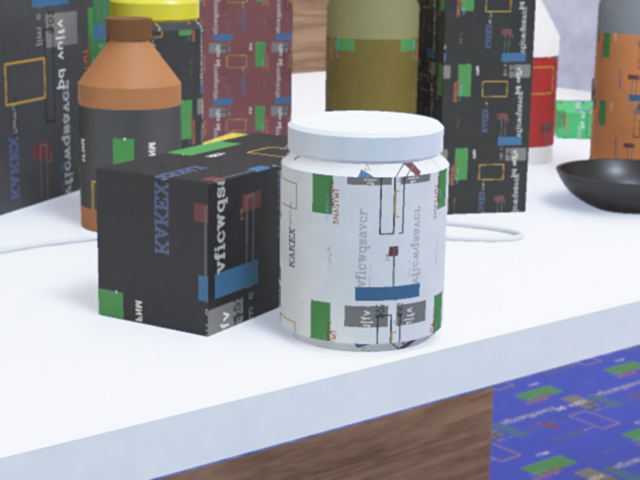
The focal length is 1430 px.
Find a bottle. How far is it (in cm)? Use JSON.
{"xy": [125, 106], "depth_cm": 90.6}
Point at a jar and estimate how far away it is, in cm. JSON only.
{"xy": [363, 230], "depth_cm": 67.1}
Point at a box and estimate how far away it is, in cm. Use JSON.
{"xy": [192, 235], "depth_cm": 70.2}
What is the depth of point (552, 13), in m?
3.987
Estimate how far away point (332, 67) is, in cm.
98.3
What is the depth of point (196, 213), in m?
0.698
